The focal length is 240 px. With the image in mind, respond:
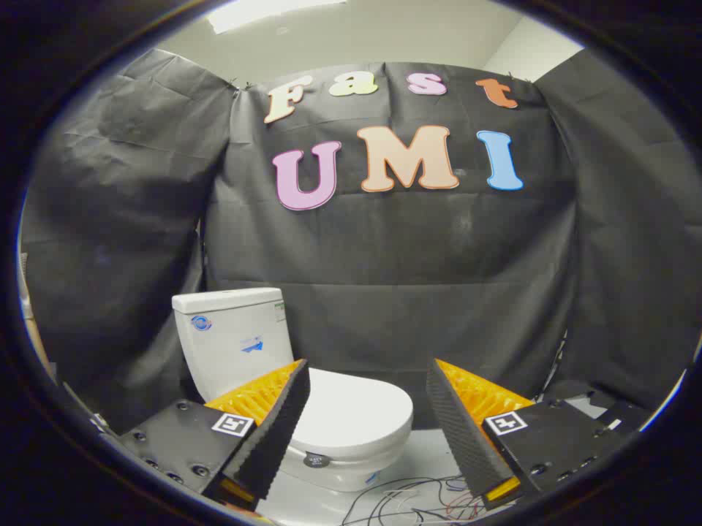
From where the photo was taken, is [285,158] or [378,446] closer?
[378,446]

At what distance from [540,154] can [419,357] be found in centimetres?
108.1

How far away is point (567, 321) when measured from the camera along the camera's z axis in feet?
2.05

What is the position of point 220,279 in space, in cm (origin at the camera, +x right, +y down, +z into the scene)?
(-60.7, 8.0, 99.3)

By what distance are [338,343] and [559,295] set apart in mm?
880

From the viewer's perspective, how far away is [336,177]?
0.84 metres

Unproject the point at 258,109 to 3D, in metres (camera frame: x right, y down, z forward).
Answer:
(-0.516, -0.934, 0.943)

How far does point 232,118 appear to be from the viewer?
0.95m

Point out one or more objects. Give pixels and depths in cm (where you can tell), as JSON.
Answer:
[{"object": "black cloth wall", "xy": [397, 291], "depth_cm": 79.8}, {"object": "square black-and-white marker tag", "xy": [232, 424]}, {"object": "tank", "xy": [232, 332]}, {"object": "toilet lid", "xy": [358, 412]}, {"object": "dark round sticker", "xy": [318, 460]}]

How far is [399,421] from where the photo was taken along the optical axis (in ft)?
1.12

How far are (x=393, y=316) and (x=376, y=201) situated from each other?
1.521ft

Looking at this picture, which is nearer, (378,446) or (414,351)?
(378,446)

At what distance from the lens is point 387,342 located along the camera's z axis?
80.1 cm

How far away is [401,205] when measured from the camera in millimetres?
792

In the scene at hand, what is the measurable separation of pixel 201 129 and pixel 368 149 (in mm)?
833

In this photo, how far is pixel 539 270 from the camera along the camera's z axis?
685mm

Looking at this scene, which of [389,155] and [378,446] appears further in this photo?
[389,155]

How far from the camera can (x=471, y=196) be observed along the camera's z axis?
74.0 centimetres
